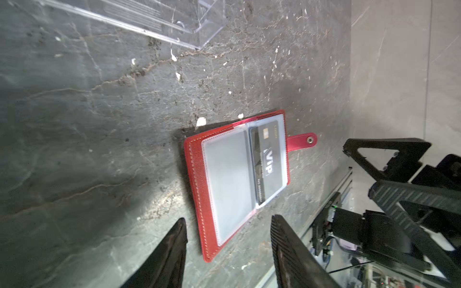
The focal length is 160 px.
Lining my fingers up with the grey credit card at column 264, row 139 takes a sideways move of 4.3 cm to the right.
The approach depth from the fingertips to the grey credit card is about 10.6 cm.
